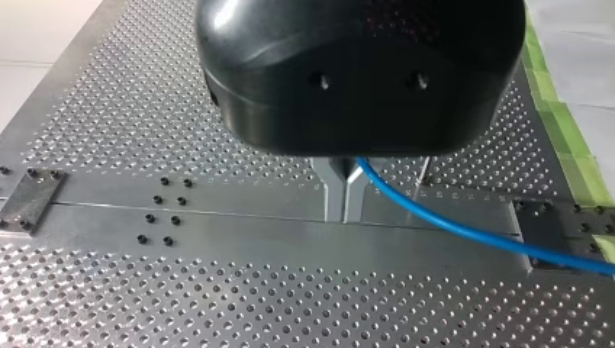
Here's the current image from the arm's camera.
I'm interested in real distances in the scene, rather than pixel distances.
Between point [286, 293] and point [518, 309], the distance is 25 cm.
Of point [105, 152] and point [122, 41], the one in front from the camera's view is point [105, 152].
Point [591, 228] sits 54 cm from the camera.
The range from the camera to point [109, 316] is 46 cm.
From the lens, point [495, 224] is about 54 cm away.
In camera coordinates, point [286, 293] has a depth of 48 cm.
The distance from the camera to point [518, 309] is 47 cm.
